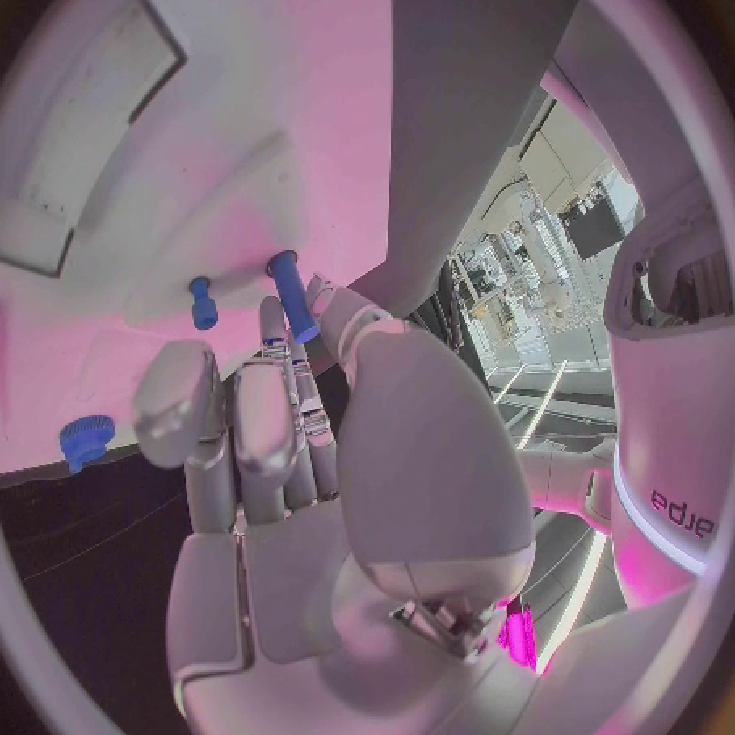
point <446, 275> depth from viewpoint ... 59 cm
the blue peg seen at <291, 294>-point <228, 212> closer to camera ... point <228, 212>
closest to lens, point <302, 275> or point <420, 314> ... point <302, 275>
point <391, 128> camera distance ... 9 cm
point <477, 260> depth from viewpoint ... 305 cm
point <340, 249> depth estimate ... 16 cm
